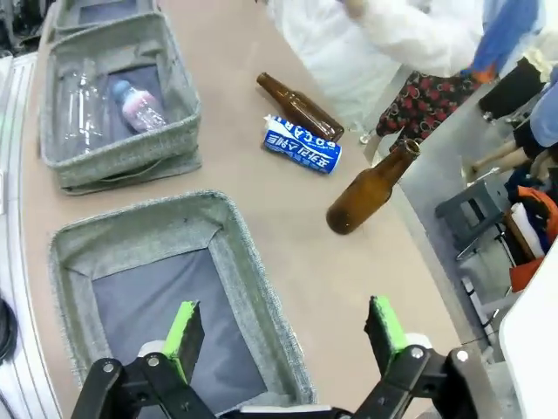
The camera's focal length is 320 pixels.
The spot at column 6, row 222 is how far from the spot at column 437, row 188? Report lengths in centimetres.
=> 223.8 centimetres.
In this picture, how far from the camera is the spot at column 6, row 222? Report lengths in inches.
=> 17.4 inches.
